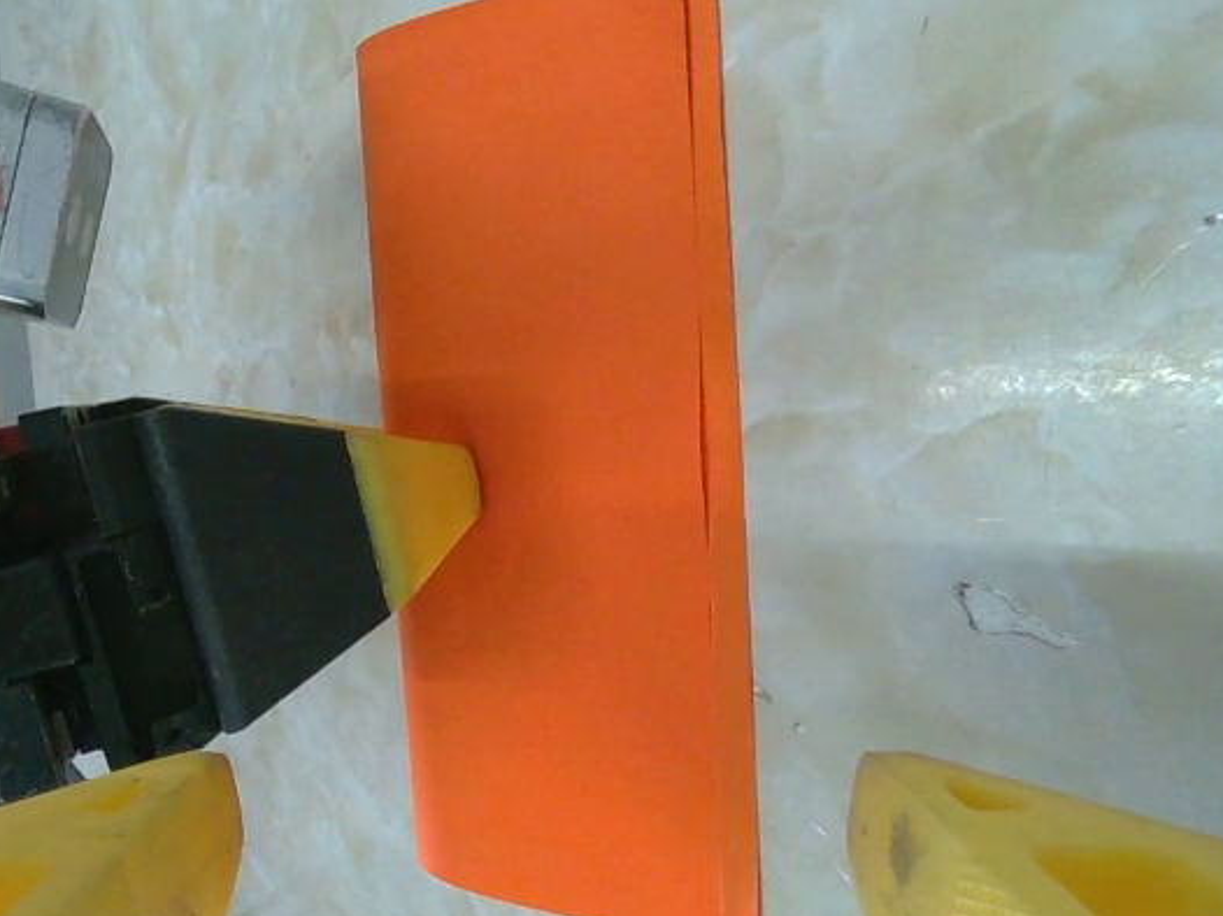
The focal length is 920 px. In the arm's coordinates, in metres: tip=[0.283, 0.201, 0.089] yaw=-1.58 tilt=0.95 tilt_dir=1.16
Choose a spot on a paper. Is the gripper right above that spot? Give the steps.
Paper: pixel (540, 863)
Going straight down, the gripper lands at: (940, 641)
Gap right in the image ≈ -0.090 m
Gap up in the image ≈ -0.077 m
Image right, in the arm's axes = (cos(yaw), sin(yaw)) = (cos(-1.58), sin(-1.58)) = (-0.009, -1.000)
Image up, in the arm's axes = (-sin(yaw), cos(yaw)) = (1.000, -0.009)
Move = gap right * image right + gap up * image up = -0.090 * (-0.009, -1.000) + (-0.077) * (1.000, -0.009) = (-0.076, 0.091) m
New position = tip + move = (0.283, 0.201) + (-0.076, 0.091) = (0.207, 0.292) m
Distance to move = sqrt((-0.076)^2 + 0.091^2) = 0.119 m
Lined up (within 0.02 m)? 0.119 >= 0.02, so no
